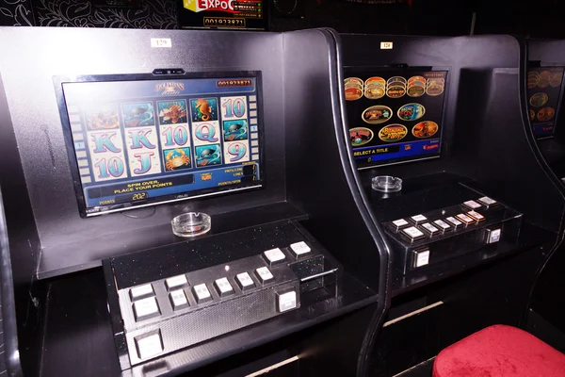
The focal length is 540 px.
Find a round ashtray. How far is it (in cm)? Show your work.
Location: (191, 224)
Edge pixels: (172, 226), (211, 221)
Size in pixels = √((211 − 172)² + (226 − 221)²) = 39 px
True size ≈ 10.5 cm
Distance = focal length × true size ÷ size in pixels = 540 × 10.5 ÷ 39 = 145.4 cm
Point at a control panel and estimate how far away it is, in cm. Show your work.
Location: (216, 297)
Edge pixels: (114, 329), (334, 263)
Size in pixels = √((334 − 114)² + (329 − 263)²) = 230 px
True size ≈ 51.0 cm
Distance = focal length × true size ÷ size in pixels = 540 × 51.0 ÷ 230 = 119.7 cm
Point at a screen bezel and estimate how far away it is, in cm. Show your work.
Location: (153, 77)
Edge pixels: (66, 143), (264, 130)
Size in pixels = √((264 − 66)² + (143 − 130)²) = 198 px
True size ≈ 49.2 cm
Distance = focal length × true size ÷ size in pixels = 540 × 49.2 ÷ 198 = 134.2 cm
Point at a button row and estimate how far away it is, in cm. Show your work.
Location: (222, 286)
Edge pixels: (132, 298), (311, 251)
Size in pixels = √((311 − 132)² + (298 − 251)²) = 185 px
True size ≈ 41.7 cm
Distance = focal length × true size ÷ size in pixels = 540 × 41.7 ÷ 185 = 121.7 cm
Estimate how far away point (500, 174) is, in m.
1.736
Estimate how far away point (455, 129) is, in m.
1.885
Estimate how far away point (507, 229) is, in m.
1.589
